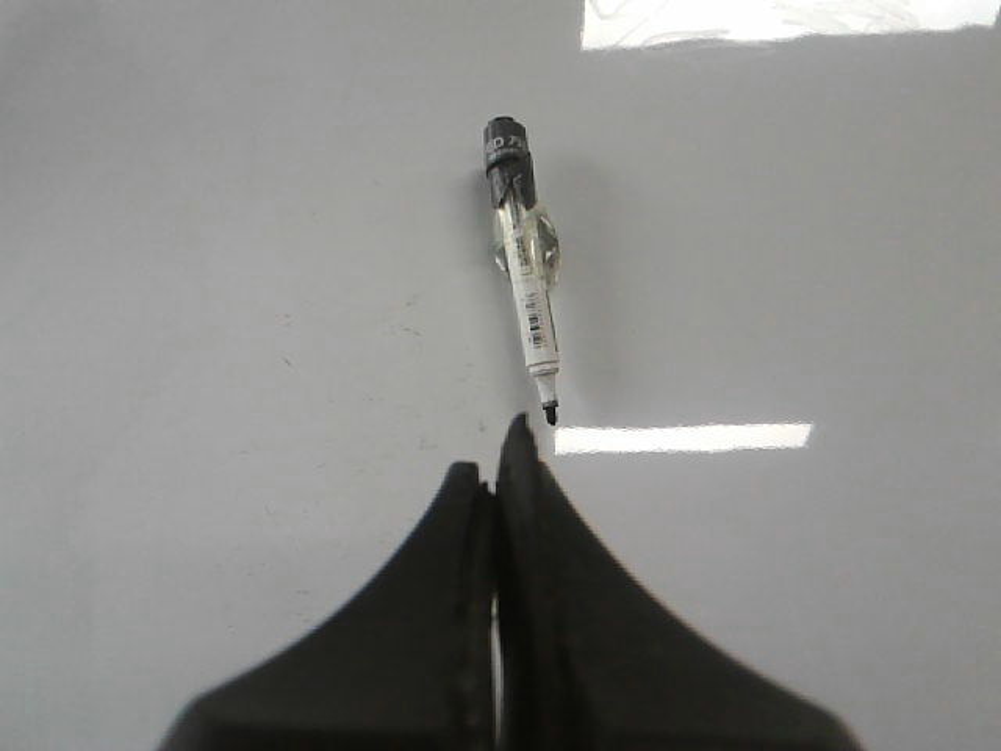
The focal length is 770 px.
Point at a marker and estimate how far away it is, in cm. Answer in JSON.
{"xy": [526, 246], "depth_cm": 32.9}
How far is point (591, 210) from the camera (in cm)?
35.5
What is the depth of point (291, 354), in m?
0.345
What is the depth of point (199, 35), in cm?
37.4
